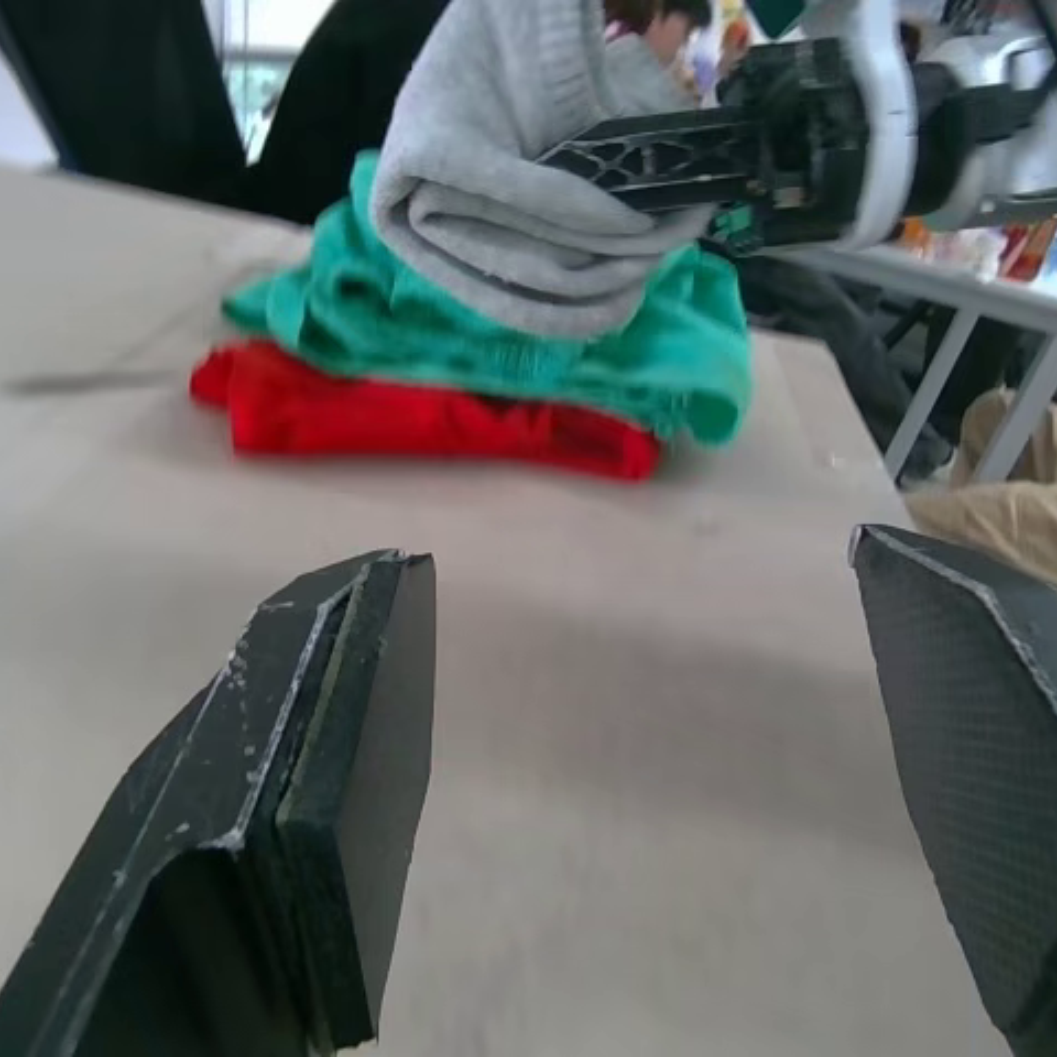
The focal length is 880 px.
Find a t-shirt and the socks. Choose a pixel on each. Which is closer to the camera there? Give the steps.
T-shirt: pixel (419, 417), depth ~ 34.1 cm
Socks: pixel (531, 179), depth ~ 22.6 cm
Comparison: 22.6 < 34.1
Closer: socks
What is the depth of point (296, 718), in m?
0.063
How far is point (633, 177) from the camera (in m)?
0.238
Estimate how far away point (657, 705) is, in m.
0.262
